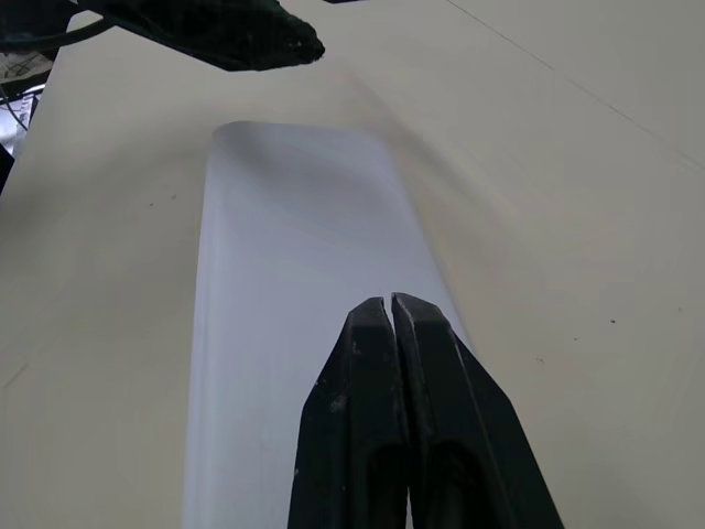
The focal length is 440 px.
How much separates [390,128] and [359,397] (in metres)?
0.236

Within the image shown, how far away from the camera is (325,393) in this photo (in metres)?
0.068

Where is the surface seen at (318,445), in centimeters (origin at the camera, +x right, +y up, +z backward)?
(-0.4, -2.5, -6.0)

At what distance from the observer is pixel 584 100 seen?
11.16 inches

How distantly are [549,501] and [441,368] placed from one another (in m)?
0.022

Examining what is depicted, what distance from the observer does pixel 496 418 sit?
0.205ft

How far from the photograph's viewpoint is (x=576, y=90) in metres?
0.293

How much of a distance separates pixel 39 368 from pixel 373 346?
0.586 feet

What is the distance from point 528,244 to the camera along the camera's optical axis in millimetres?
203

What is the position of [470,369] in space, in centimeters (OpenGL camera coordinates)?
(2.0, -1.7, -6.9)

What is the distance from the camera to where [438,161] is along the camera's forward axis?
248mm

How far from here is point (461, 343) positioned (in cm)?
7.4

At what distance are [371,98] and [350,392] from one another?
10.89 inches

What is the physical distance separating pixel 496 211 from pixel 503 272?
41 millimetres

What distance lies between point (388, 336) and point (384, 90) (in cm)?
27.5

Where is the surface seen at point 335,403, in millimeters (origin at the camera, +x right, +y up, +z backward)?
(-2, -21, -65)

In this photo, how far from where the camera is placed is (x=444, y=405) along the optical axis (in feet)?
0.203

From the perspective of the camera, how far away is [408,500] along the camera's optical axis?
0.063 metres
